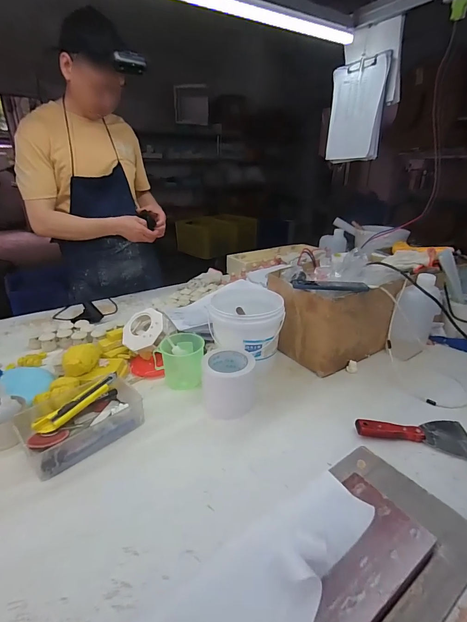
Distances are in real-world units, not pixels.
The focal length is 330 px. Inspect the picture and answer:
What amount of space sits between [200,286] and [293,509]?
92.9cm

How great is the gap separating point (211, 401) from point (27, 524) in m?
0.33

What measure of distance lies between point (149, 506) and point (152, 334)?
1.377ft

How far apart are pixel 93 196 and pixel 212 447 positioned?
951 millimetres

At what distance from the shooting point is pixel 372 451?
57.2 cm

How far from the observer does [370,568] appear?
1.239 feet

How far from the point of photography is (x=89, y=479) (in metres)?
0.52

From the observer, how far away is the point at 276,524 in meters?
0.44

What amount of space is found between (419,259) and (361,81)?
28.14 inches

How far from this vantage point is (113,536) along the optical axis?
1.442 feet

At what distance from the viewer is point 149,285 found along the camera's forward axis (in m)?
1.33

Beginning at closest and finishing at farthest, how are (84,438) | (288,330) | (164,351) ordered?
(84,438) → (164,351) → (288,330)

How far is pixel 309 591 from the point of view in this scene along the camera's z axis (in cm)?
35.2

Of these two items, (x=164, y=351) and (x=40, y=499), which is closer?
(x=40, y=499)

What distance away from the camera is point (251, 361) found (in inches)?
25.89

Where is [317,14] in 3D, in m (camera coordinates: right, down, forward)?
(0.282, -0.996, 1.093)

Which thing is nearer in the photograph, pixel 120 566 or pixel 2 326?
pixel 120 566

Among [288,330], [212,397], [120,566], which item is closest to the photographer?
[120,566]

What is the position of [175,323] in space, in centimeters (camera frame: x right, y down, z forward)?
(-15.6, 3.3, 86.9)

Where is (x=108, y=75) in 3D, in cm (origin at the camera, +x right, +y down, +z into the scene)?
(-39.5, -74.3, 102.7)

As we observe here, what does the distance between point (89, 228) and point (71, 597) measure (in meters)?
0.95

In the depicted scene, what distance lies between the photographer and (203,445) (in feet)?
1.96

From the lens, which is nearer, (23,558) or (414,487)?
(23,558)
